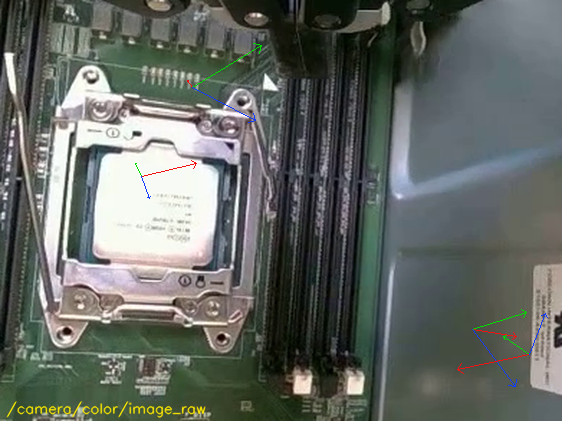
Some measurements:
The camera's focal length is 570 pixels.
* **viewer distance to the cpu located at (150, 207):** 0.217 metres
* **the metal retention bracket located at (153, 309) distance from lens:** 0.211 metres
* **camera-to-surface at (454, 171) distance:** 0.191 metres
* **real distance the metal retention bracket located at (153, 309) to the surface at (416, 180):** 0.112 metres
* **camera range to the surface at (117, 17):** 0.228 metres
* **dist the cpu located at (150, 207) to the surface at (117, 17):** 0.075 metres
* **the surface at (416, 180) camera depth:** 0.225 metres
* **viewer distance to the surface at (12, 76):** 0.218 metres
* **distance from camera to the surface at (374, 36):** 0.244 metres
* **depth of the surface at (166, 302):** 0.212 metres
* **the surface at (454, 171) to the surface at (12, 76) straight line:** 0.163 metres
